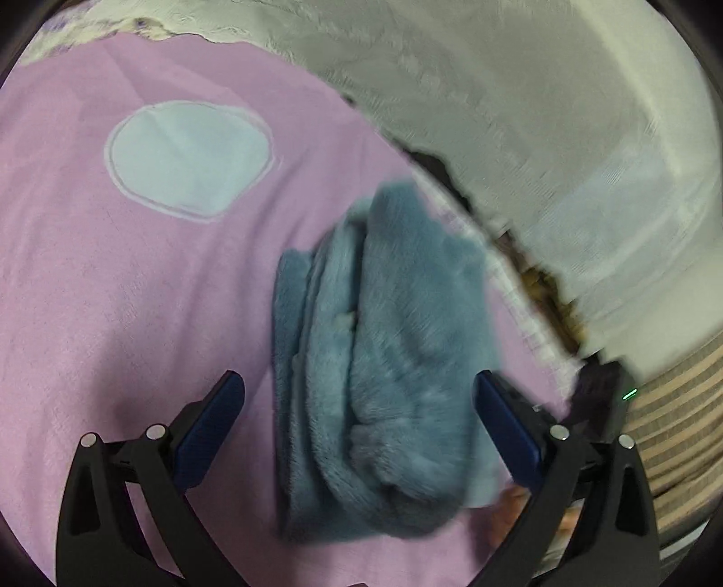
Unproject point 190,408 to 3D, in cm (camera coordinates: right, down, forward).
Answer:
(-5.7, 3.8, 7.7)

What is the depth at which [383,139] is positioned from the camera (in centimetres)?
41.6

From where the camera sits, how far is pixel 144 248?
0.12m

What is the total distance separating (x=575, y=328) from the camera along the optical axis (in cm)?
74.7

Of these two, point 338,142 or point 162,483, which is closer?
point 162,483

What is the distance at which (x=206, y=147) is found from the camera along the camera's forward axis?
182mm

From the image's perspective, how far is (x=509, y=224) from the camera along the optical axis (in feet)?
1.91

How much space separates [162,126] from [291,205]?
0.471ft

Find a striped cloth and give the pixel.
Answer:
(669,429)

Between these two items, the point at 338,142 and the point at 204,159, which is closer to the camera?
the point at 204,159

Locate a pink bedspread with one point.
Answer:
(113, 294)

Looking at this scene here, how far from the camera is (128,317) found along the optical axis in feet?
0.34

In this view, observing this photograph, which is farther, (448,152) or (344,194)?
(448,152)

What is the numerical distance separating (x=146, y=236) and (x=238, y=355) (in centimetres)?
9.0

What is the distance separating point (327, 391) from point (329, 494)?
51 mm

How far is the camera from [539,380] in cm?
44.5

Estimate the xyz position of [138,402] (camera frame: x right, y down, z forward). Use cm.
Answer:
(-10.0, 4.8, 8.9)

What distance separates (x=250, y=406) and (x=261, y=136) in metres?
0.24

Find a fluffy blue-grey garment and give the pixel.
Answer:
(384, 352)

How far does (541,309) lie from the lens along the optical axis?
70.3cm
